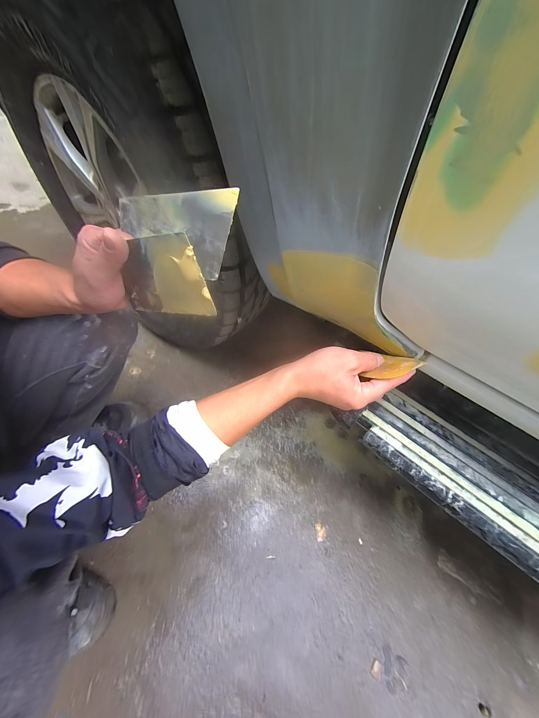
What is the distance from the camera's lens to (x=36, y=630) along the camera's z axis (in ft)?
0.582

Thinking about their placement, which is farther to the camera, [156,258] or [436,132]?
[156,258]

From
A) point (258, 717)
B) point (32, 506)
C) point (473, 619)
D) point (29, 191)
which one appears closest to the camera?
point (32, 506)

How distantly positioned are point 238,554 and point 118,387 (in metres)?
0.529

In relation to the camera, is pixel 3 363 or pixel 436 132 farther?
pixel 3 363

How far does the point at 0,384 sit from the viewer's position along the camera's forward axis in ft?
1.137

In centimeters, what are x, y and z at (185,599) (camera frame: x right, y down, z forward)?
(-15.2, 43.7, 43.9)

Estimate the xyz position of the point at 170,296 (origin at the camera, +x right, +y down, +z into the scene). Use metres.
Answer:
(-0.096, -0.061, 0.235)

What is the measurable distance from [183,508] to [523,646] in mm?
677

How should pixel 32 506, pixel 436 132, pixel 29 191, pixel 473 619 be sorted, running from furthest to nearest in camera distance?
pixel 29 191 → pixel 473 619 → pixel 32 506 → pixel 436 132

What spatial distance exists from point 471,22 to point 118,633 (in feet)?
2.576

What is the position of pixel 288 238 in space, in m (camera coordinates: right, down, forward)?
(0.020, -0.125, 0.250)

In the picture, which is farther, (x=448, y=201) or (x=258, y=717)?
(x=258, y=717)

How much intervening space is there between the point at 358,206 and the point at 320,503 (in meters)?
0.573

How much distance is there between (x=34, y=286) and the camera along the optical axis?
277 mm

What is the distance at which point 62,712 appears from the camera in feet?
1.183

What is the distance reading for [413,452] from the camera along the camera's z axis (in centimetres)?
31.3

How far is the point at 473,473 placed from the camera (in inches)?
11.95

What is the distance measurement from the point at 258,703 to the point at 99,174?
98.1 centimetres

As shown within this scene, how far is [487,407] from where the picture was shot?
27.7 cm

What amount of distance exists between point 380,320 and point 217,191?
0.212 metres

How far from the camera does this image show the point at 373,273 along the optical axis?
0.792 ft

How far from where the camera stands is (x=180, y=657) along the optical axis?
0.397m
